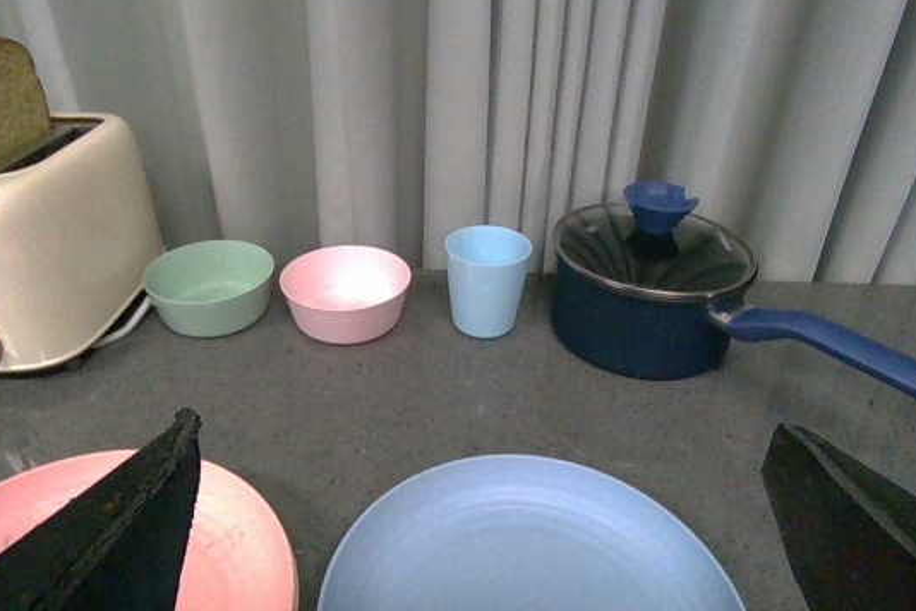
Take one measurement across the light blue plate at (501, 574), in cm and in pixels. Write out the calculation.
True size ~ 21.9 cm
Edges: (326, 574), (724, 574)
Size in the image = 724 - 326 = 398 px
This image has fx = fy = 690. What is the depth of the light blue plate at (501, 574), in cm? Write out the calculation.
Distance = focal length * true size / size in the image = 690 * 21.9 / 398 = 38.0 cm
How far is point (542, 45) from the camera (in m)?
0.604
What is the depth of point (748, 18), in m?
0.586
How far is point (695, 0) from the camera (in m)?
0.611
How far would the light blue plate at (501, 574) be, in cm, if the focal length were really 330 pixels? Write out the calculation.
Distance = focal length * true size / size in the image = 330 * 21.9 / 398 = 18.2 cm
